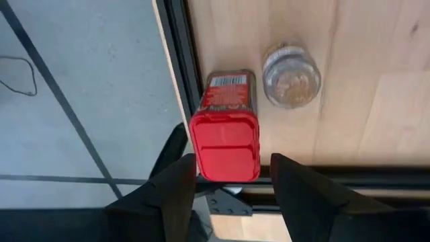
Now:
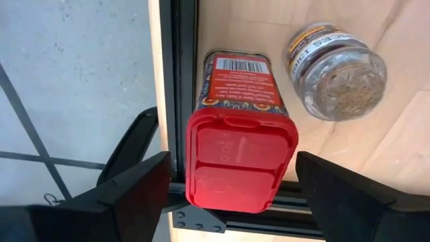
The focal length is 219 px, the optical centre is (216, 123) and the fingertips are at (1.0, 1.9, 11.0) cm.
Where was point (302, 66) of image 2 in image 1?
[265, 74]
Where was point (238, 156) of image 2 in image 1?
[223, 139]
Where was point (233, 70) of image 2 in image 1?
[221, 85]
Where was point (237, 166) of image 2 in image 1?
[225, 146]
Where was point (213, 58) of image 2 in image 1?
[210, 79]
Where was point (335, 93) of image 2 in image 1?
[283, 90]
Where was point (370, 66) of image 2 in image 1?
[303, 67]
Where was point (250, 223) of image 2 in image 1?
[272, 205]
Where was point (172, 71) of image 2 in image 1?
[185, 94]
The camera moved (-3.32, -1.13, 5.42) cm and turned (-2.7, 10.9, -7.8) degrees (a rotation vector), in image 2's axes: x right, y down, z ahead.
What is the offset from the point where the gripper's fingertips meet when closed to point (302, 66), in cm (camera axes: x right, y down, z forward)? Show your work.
In image 1: (265, 74)
Lens distortion: small
Corrected for the turn = (265, 74) rotated by (2.7, -10.9, 7.8) degrees = (230, 69)
Disparity in x = 230 − 302 = -72 px
Pixels from centre = 230 − 216 = 14 px
Depth = (focal length × move right − pixels from centre × move ahead) ÷ disparity = (219 × (-3.32) − 14 × 5.42) ÷ (-72) = (-727.08 − 75.88) ÷ (-72) = -802.96 ÷ (-72) = 11.2 cm
Right of the camera = (x − centre x) × depth ÷ focal length = (302 − 216) × 11.2 ÷ 219 = 4.4 cm
Down from the camera = (y − centre y) × depth ÷ focal length = (66 − 123) × 11.2 ÷ 219 = -2.9 cm
Offset = (right, down, depth) − fingertips = (4.4, -2.9, 11.2) − (1.0, 1.9, 11.0) = (3.4, -4.8, 0.2) cm
If I closed now, would that point be between the fingertips? no
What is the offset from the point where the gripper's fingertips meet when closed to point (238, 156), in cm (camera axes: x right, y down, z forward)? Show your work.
In image 1: (223, 139)
Lens distortion: small
Corrected for the turn = (223, 139) rotated by (2.7, -10.9, 7.8) degrees = (180, 127)
Disparity in x = 180 − 238 = -58 px
Pixels from centre = 180 − 216 = -36 px
Depth = (focal length × move right − pixels from centre × move ahead) ÷ disparity = (219 × (-3.32) − (-36) × 5.42) ÷ (-58) = (-727.08 − (-195.12)) ÷ (-58) = -531.96 ÷ (-58) = 9.2 cm
Right of the camera = (x − centre x) × depth ÷ focal length = (238 − 216) × 9.2 ÷ 219 = 0.9 cm
Down from the camera = (y − centre y) × depth ÷ focal length = (156 − 123) × 9.2 ÷ 219 = 1.4 cm
Offset = (right, down, depth) − fingertips = (0.9, 1.4, 9.2) − (1.0, 1.9, 11.0) = (-0.1, -0.5, -1.8) cm
If I closed now, would that point be between the fingertips? maybe
